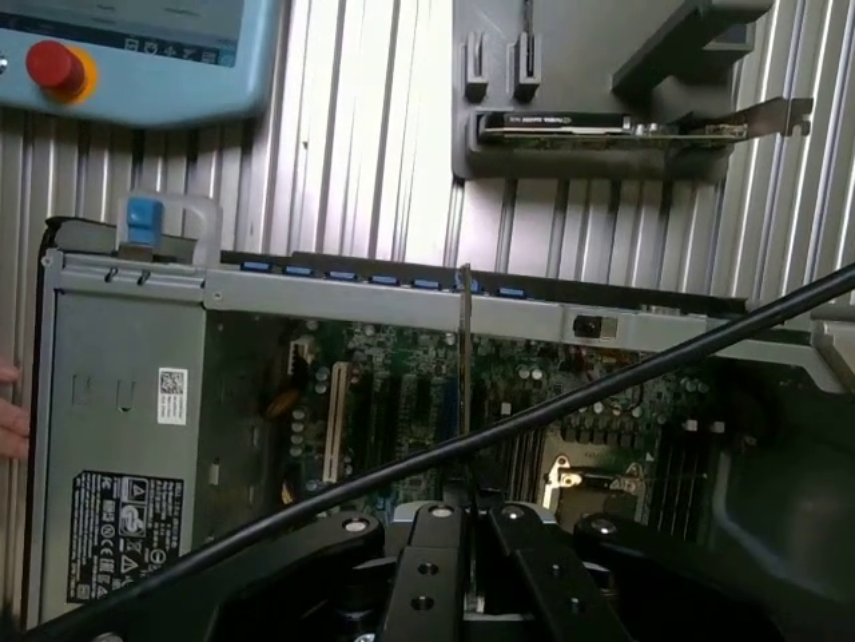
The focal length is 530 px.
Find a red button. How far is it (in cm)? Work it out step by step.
Location: (55, 67)
Endpoints: (39, 86), (73, 52)
Size in the image = sqrt((73 - 39)**2 + (86 - 52)**2) = 48 px
Actual size ~ 3.0 cm
Distance = focal length * actual size / size in the image = 530 * 3.0 / 48 = 33.1 cm
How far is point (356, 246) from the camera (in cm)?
39.5
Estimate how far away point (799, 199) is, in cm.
39.8
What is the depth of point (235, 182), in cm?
38.9
